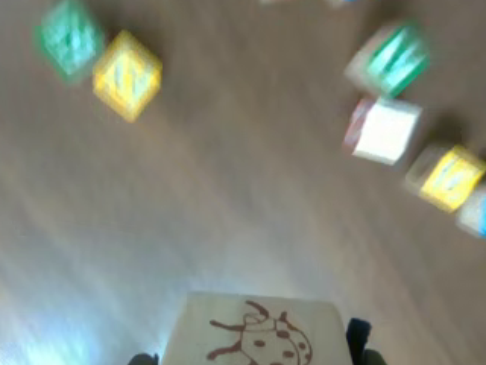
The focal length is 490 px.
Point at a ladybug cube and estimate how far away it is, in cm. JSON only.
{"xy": [129, 67], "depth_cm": 29.1}
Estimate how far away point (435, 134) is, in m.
0.35
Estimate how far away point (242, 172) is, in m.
0.35
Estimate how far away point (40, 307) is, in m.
0.36
